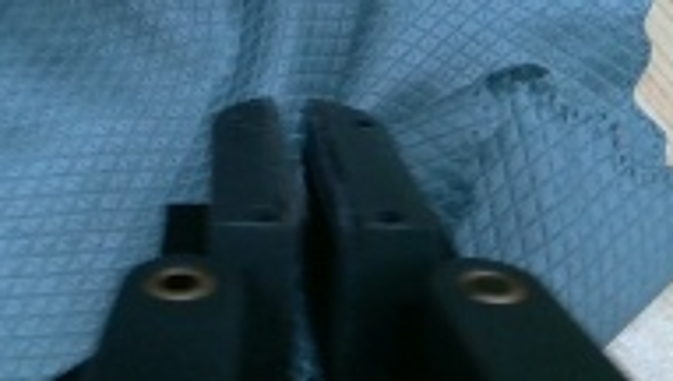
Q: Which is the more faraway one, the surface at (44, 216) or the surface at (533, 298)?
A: The surface at (44, 216).
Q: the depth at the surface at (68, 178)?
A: 9.7 centimetres.
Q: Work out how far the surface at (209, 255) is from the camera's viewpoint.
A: 7.5 centimetres.
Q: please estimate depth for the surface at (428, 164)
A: 10.0 centimetres.
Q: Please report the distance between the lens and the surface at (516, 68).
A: 10.9 centimetres.
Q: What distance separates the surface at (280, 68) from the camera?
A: 11.1 centimetres.
